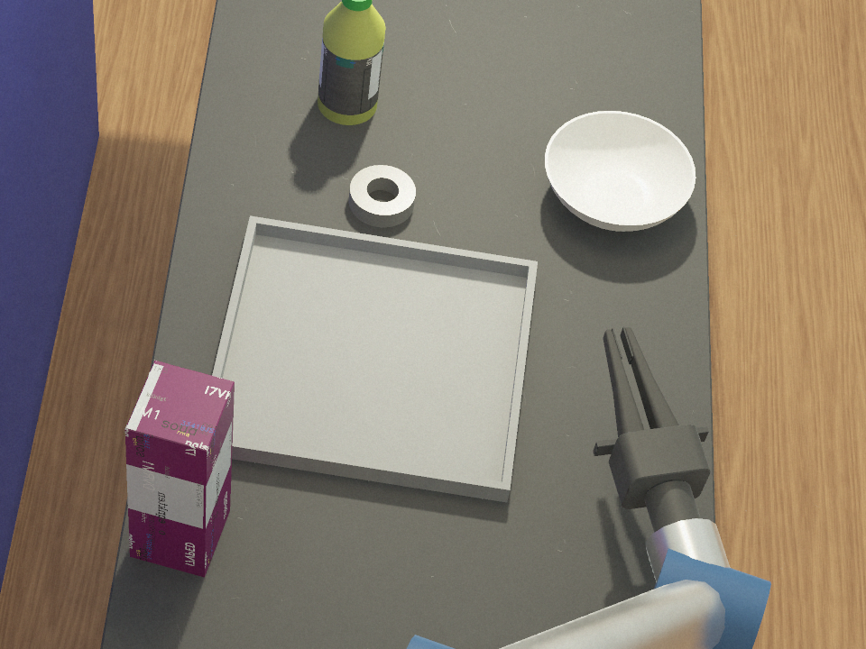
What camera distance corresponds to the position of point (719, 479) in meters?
2.844

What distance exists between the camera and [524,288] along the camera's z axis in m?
2.017

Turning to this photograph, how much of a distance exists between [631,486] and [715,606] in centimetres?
14.0

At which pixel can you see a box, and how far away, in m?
(179, 467), 1.665 m

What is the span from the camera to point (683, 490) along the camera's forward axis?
175.6cm

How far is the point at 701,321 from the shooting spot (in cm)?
201.8

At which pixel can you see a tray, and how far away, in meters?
[377,358], 1.949 meters

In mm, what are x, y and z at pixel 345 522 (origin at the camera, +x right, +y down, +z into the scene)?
(-77, 176, 1840)

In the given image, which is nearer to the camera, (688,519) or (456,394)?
(688,519)

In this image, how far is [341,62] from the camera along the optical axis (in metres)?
2.059

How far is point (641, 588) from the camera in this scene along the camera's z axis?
1829mm

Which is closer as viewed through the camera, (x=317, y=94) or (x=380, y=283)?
(x=380, y=283)

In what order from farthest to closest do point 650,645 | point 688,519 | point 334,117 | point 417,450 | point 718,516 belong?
point 718,516
point 334,117
point 417,450
point 688,519
point 650,645

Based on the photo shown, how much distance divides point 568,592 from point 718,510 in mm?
1030

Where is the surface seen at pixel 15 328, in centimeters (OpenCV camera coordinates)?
(-50.9, 0.5, 252.9)

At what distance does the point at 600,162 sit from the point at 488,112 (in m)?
0.131

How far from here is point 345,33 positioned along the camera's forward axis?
6.681ft

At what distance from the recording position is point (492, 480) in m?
1.857

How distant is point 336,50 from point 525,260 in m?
0.281
